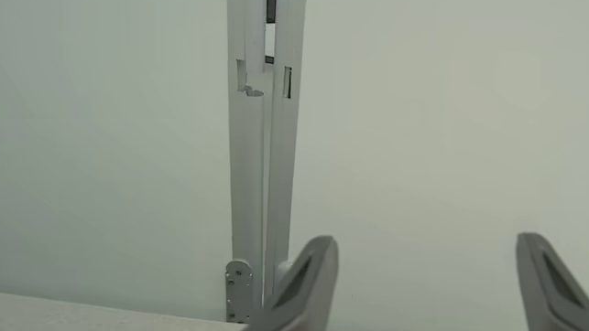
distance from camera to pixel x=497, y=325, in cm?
60.5 cm
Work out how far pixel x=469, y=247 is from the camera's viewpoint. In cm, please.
57.0 cm
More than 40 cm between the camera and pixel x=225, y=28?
yes
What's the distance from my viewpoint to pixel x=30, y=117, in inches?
24.5 in
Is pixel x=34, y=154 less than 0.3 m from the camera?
no
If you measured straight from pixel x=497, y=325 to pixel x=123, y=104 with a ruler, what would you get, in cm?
57.4 cm
